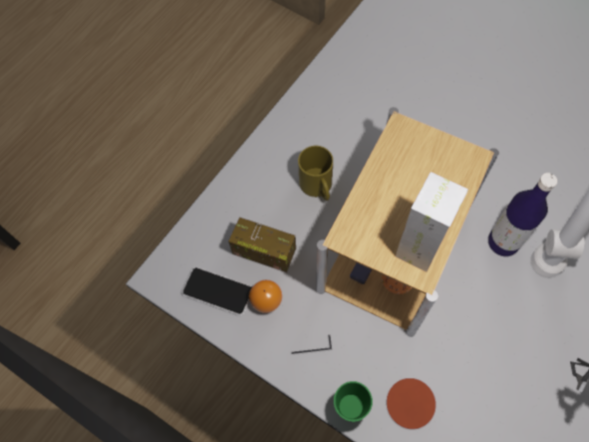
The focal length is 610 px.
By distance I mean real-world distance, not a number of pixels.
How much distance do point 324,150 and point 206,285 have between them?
40.5 centimetres

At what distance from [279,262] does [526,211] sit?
527 mm

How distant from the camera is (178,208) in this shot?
91.49 inches

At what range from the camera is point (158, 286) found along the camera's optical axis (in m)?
1.385

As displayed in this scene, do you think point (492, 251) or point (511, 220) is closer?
point (511, 220)

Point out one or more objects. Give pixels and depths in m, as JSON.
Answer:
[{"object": "box", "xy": [430, 221], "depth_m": 0.933}, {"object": "phone", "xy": [217, 290], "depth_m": 1.369}, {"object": "cup", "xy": [353, 401], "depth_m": 1.265}, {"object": "mug", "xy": [316, 165], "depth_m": 1.481}]

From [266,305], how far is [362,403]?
28.3 cm

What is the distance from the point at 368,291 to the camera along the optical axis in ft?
4.453

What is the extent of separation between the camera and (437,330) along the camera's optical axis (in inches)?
52.14

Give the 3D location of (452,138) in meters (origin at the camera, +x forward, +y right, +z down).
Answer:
(1.219, 0.318, -0.166)

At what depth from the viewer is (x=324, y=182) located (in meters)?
1.380

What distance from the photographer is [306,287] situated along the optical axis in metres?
1.374

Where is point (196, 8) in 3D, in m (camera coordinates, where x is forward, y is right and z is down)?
(2.729, -0.429, -0.935)

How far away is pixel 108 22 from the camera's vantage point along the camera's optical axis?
8.878 feet

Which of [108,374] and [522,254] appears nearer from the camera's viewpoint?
[522,254]

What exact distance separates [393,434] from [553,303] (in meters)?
0.463

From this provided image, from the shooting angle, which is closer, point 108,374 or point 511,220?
point 511,220

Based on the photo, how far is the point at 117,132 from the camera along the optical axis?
247.0cm
